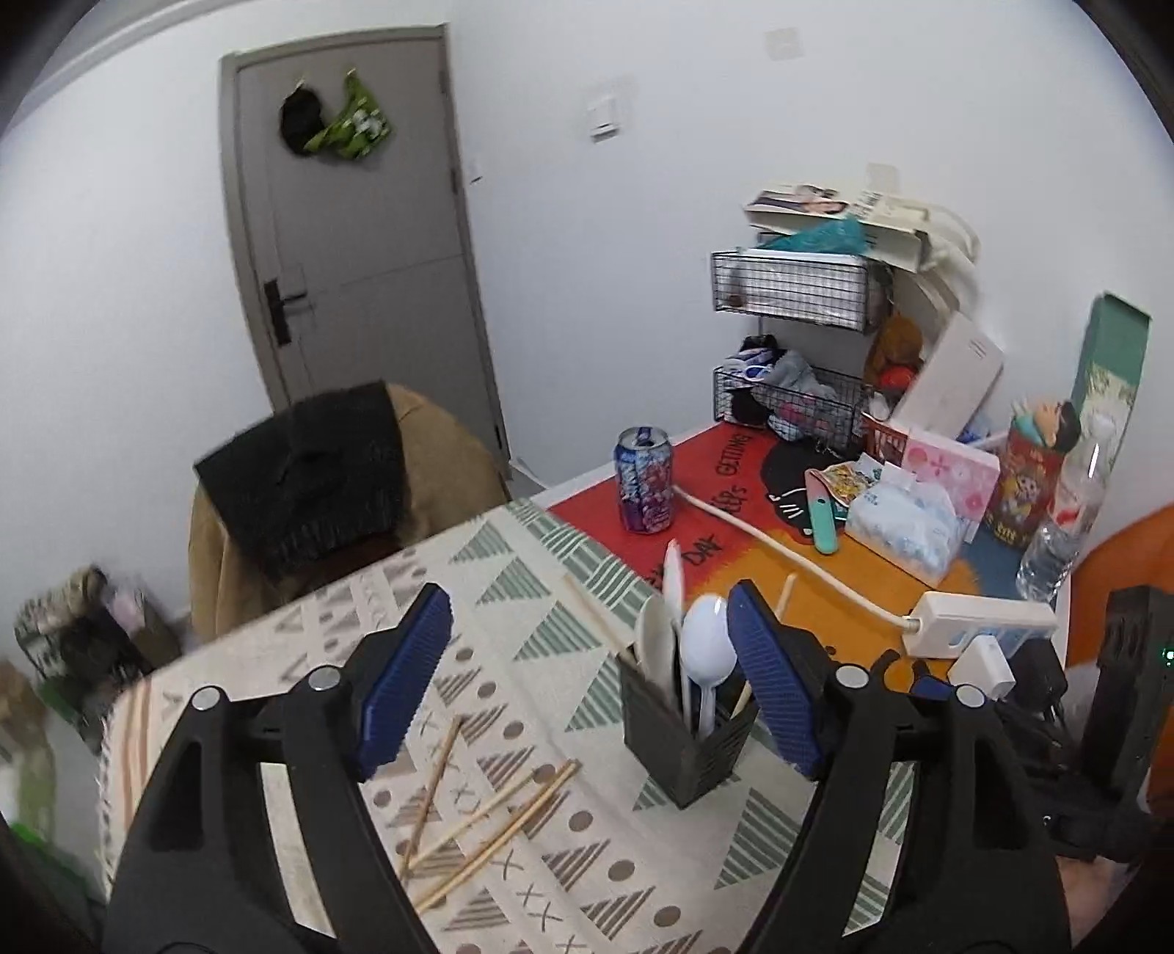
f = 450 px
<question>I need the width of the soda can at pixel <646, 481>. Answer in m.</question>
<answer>0.061 m.</answer>
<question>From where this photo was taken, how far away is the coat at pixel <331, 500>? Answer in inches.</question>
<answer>20.2 in.</answer>
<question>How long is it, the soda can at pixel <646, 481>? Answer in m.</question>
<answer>0.123 m.</answer>
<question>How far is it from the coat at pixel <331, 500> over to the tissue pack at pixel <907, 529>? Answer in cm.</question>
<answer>68.1 cm.</answer>
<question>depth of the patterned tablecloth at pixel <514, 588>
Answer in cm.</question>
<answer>45.1 cm.</answer>
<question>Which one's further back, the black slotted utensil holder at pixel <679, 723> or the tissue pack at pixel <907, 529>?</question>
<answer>The tissue pack.</answer>
